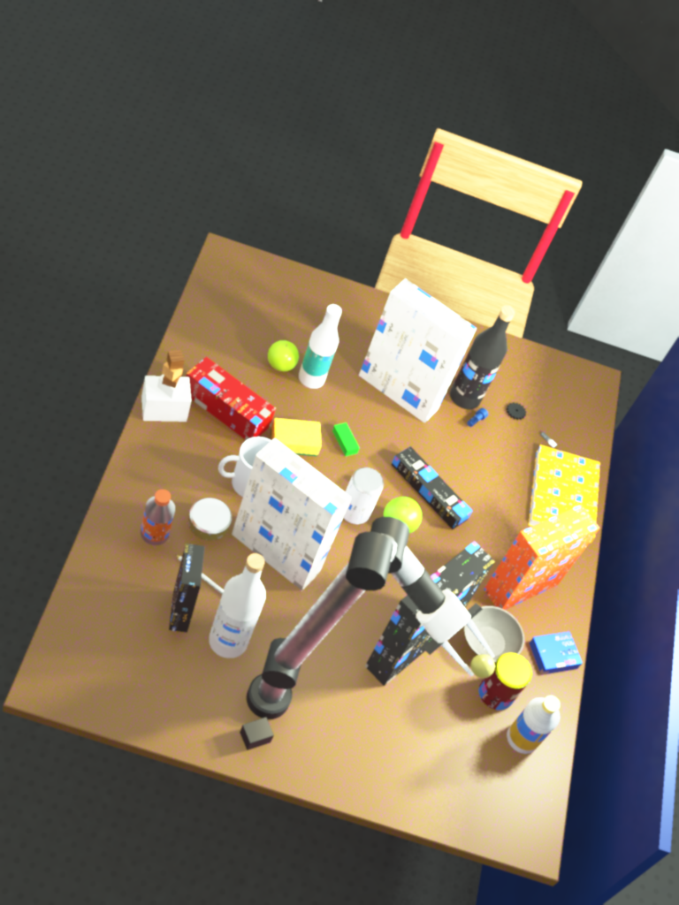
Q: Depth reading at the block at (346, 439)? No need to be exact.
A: About 2.8 m
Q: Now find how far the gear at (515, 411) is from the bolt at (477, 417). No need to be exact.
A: About 0.1 m
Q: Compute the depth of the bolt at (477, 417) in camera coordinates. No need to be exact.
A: About 2.9 m
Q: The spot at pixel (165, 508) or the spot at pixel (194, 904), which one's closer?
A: The spot at pixel (165, 508)
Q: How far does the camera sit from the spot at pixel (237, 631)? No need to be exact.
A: About 2.4 m
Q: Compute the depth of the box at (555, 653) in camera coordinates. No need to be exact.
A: About 2.6 m
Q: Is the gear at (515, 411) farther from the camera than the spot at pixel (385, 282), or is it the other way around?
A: The spot at pixel (385, 282)
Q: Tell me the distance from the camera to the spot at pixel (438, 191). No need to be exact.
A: About 4.7 m
